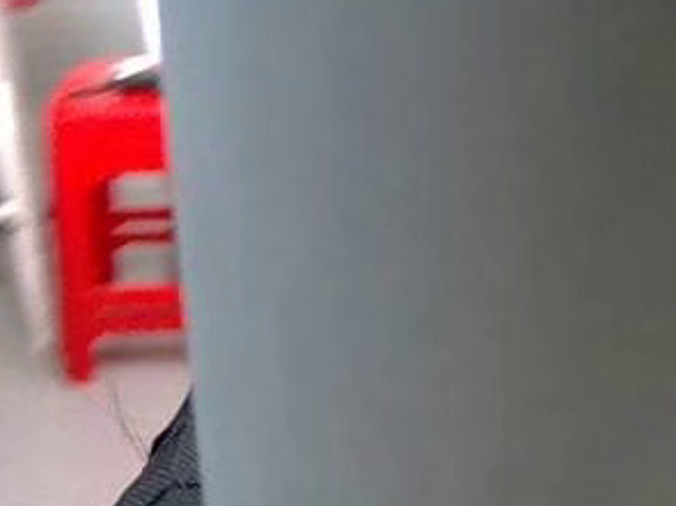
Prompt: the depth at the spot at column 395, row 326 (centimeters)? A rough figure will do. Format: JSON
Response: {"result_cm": 5}

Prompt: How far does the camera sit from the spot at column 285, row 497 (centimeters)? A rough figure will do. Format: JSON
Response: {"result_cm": 6}

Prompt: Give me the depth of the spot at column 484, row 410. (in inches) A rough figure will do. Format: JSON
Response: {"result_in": 2}

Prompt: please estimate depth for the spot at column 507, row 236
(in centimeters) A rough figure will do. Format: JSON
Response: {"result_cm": 5}

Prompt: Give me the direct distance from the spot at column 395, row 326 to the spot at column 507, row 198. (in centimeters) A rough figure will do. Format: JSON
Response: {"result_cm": 1}

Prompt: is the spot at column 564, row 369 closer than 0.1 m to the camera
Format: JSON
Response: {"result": true}

